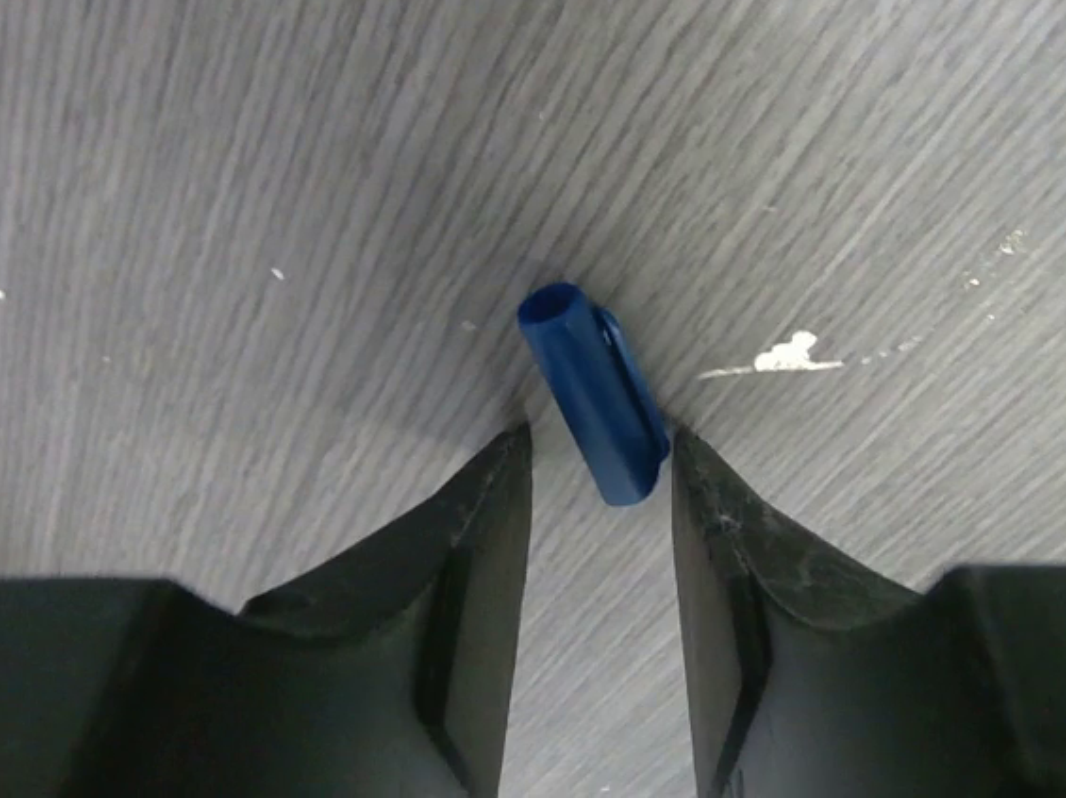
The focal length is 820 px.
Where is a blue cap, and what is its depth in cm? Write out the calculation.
Position in the image: (568, 327)
Edges: (561, 408), (638, 371)
Size in pixels = √((638 − 561)² + (408 − 371)²) = 85 px
Actual size ≈ 1.4 cm
Distance = focal length × actual size / size in pixels = 820 × 1.4 / 85 = 13.5 cm
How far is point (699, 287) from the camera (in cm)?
12.8
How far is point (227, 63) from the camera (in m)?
0.10
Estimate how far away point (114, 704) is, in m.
0.03
